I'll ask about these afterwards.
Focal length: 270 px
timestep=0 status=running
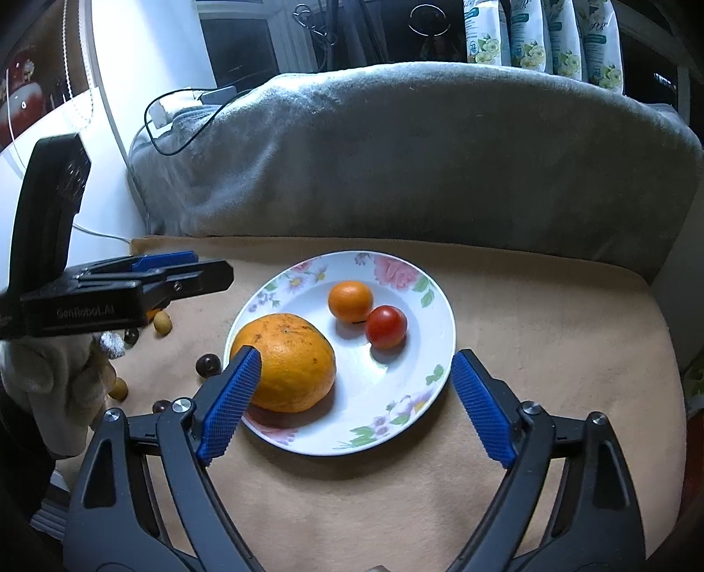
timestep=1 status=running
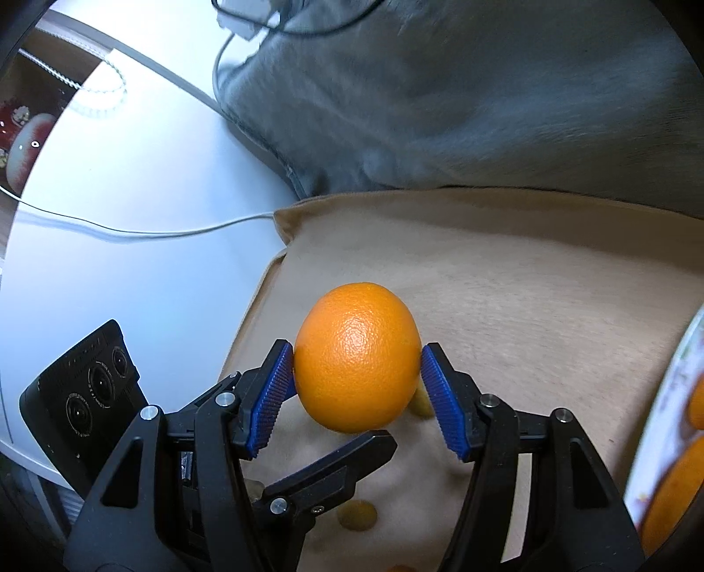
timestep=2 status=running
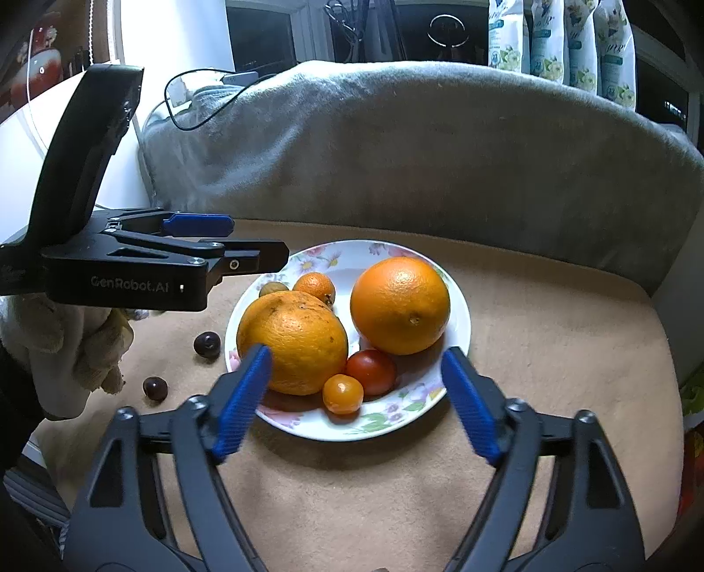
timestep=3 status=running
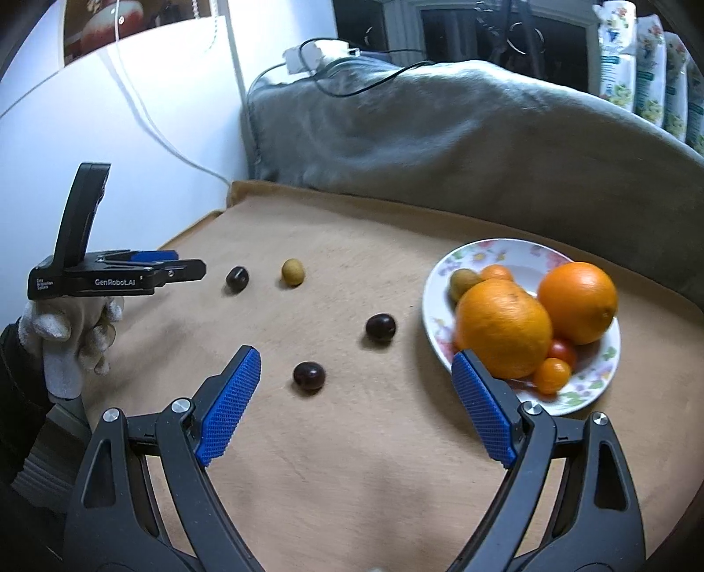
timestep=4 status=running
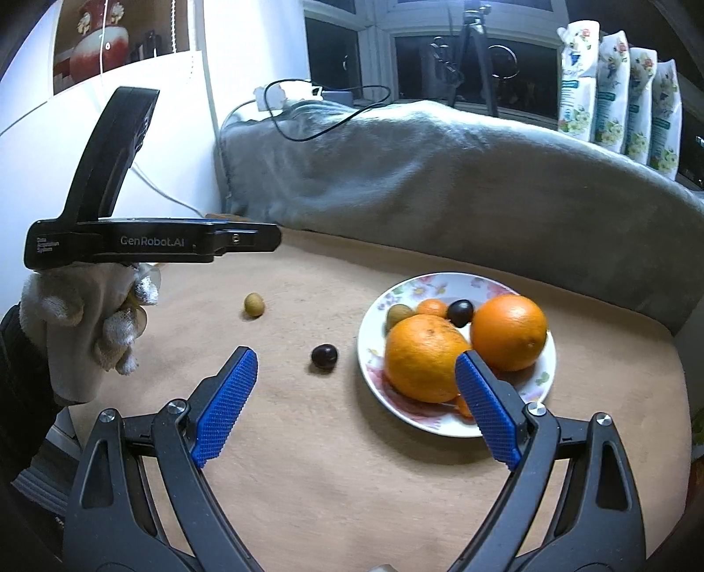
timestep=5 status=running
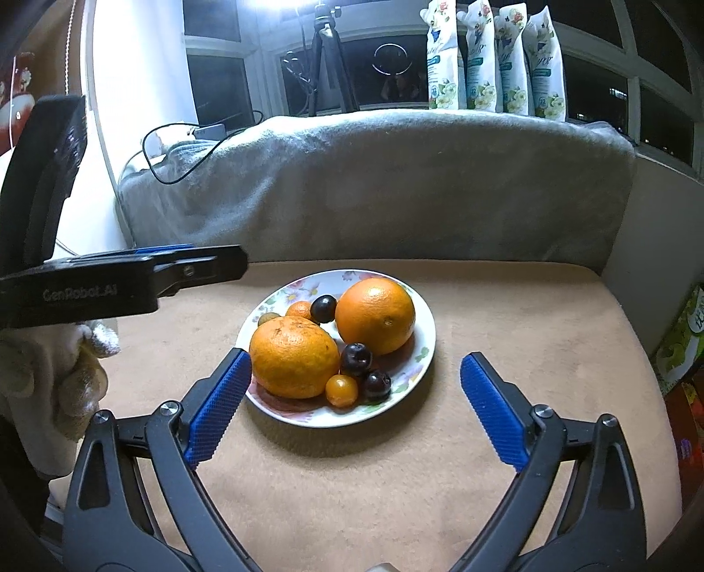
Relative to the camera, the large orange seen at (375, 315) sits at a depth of 19 centimeters.
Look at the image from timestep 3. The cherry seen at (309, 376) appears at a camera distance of 18 centimeters.
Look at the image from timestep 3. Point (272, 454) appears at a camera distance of 15 centimeters.
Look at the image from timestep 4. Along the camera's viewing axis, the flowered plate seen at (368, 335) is 23 centimeters out.
